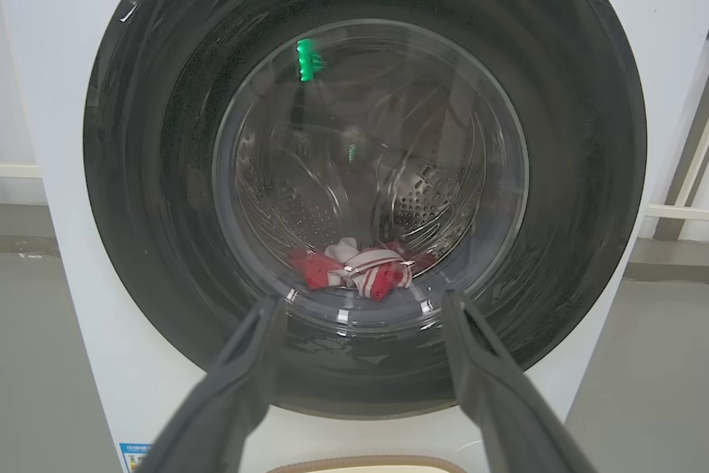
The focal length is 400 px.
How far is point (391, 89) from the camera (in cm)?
35.2
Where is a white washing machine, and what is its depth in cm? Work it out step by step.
Position in the image: (308, 106)
Edges: (52, 216), (639, 216)
Size in pixels = 639 − 52 = 587 px
Physical size ≈ 49.7 cm
Distance = focal length × physical size ÷ size in pixels = 400 × 49.7 ÷ 587 = 33.9 cm
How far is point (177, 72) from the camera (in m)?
0.28
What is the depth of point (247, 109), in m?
0.33
